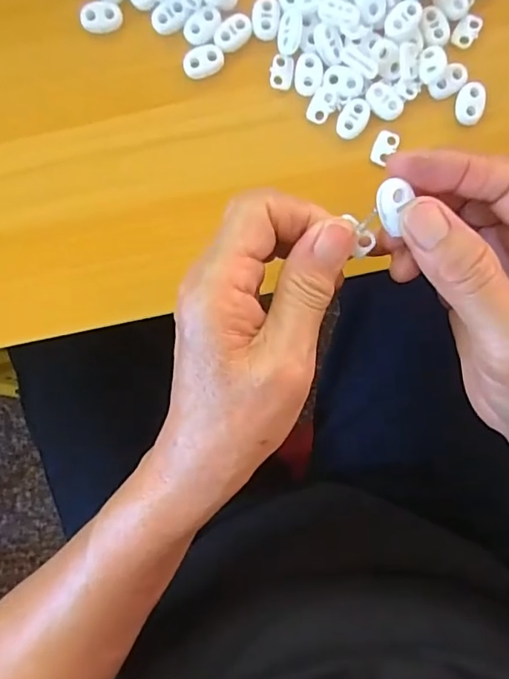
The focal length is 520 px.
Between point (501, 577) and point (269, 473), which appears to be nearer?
point (501, 577)

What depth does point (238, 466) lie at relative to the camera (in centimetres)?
21.0

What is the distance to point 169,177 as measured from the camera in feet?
0.960

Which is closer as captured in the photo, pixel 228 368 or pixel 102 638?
pixel 228 368

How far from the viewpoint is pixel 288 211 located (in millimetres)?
204

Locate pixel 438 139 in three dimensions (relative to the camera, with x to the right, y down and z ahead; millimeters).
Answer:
(105, -114, 295)

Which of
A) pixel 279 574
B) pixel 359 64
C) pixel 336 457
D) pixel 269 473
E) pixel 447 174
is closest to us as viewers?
pixel 447 174

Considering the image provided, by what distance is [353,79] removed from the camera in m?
0.285

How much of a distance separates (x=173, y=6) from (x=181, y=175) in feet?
0.295

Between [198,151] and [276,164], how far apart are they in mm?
45

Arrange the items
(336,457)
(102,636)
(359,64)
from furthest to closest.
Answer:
(336,457) > (359,64) > (102,636)

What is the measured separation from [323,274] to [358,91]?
14.1cm

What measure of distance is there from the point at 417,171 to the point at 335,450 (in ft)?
0.959

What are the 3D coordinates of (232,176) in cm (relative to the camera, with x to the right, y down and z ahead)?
(-1.3, -9.3, 29.8)

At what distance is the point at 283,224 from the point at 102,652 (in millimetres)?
222

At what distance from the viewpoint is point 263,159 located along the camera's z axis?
0.972ft

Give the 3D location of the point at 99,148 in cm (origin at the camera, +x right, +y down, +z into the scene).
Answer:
(-8.6, -10.6, 28.7)

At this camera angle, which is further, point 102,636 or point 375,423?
point 375,423

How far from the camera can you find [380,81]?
287 millimetres

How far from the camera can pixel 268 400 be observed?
19.8cm

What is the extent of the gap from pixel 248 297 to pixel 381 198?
0.063 meters

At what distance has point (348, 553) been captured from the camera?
346 millimetres

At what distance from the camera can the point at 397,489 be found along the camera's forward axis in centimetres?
36.6
